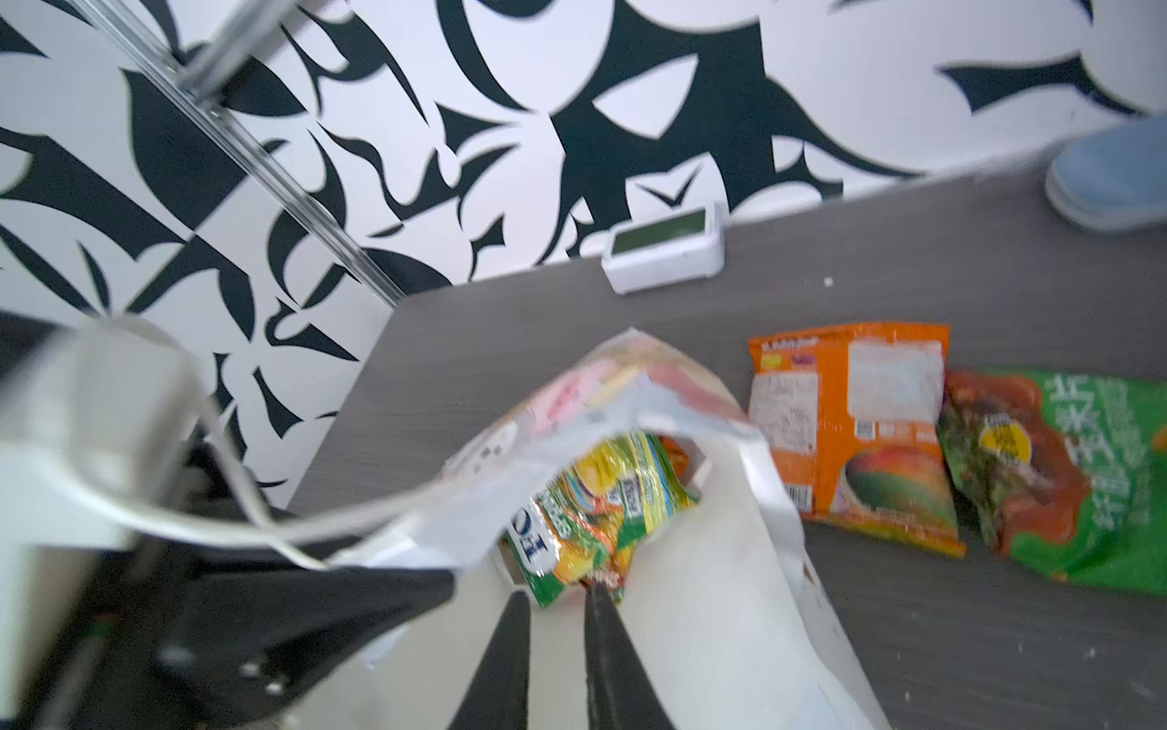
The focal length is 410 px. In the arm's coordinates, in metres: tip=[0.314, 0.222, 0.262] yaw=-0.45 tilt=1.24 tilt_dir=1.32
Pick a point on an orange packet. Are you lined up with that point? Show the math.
Orange packet: pixel (865, 431)
Spot straight below the gripper: (751, 692)
Error right in the picture ~ 0.122 m
Error up in the picture ~ 0.131 m
Picture right, in the arm's axes = (cos(yaw), sin(yaw)) = (cos(-0.45), sin(-0.45)) = (0.900, -0.435)
Picture up, in the arm's axes = (-sin(yaw), cos(yaw)) = (0.435, 0.900)
Move = error right * picture right + error up * picture up = 0.122 * (0.900, -0.435) + 0.131 * (0.435, 0.900) = (0.167, 0.065) m
New position = tip + move = (0.314, 0.222) + (0.167, 0.065) = (0.481, 0.287) m
Distance to move = sqrt(0.167**2 + 0.065**2) = 0.179 m
Lined up (within 0.02 m)? 0.179 >= 0.02, so no
